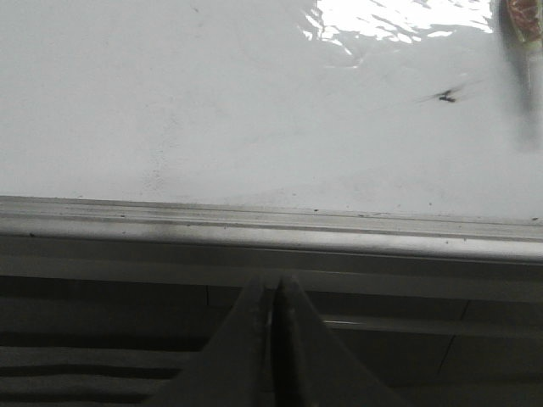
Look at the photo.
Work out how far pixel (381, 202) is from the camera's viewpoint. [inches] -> 8.1 in
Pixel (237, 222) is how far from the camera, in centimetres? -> 20.8 cm
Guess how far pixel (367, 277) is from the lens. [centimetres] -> 19.9 cm
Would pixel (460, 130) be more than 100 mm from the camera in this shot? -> Yes
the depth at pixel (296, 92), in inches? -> 8.4 in
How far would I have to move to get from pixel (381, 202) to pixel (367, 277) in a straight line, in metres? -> 0.037 m
